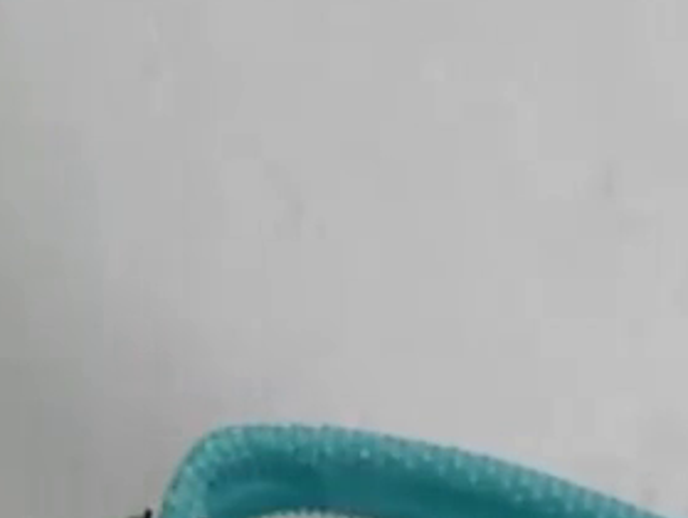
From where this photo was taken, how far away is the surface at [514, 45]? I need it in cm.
31.0 cm

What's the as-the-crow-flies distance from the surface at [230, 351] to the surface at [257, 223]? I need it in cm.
3.5 cm

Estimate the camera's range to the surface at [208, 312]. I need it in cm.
29.3 cm

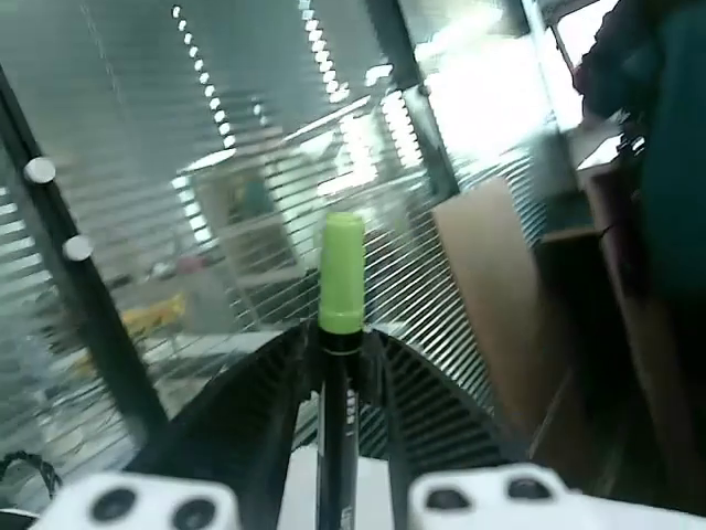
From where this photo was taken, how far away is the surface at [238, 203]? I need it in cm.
84.4 cm

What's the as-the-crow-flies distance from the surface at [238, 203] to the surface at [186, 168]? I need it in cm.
10.2 cm

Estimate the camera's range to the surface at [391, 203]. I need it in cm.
112.1 cm

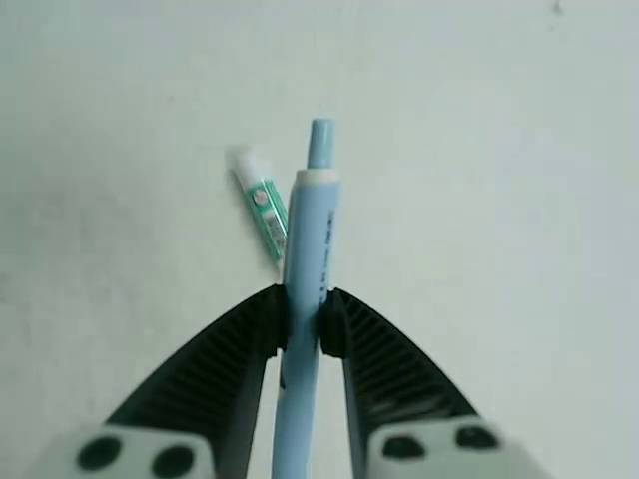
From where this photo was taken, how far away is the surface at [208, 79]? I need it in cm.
29.4 cm

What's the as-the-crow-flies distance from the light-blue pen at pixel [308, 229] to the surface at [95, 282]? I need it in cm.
20.0 cm

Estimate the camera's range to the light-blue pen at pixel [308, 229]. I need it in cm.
12.7 cm

